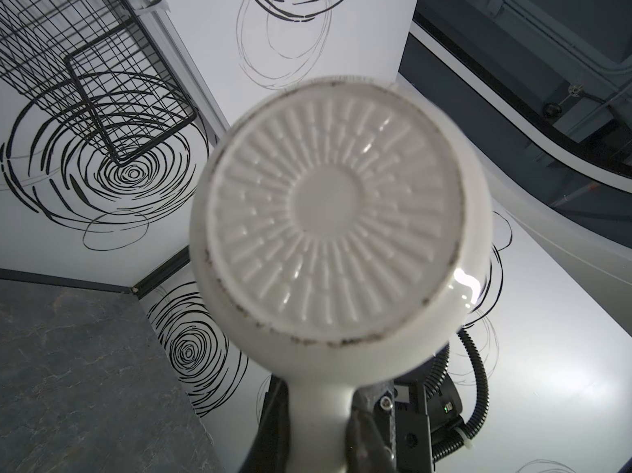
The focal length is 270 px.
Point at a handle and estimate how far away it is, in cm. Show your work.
Location: (311, 456)
Edge pixels: (290, 427), (346, 427)
Size in the image = 346 - 290 = 56 px
Physical size ≈ 1.4 cm
Distance from the camera = focal length × physical size / size in the image = 270 × 1.4 / 56 = 6.8 cm
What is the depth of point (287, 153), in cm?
8.3
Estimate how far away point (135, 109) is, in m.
0.419
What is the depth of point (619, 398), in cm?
62.9
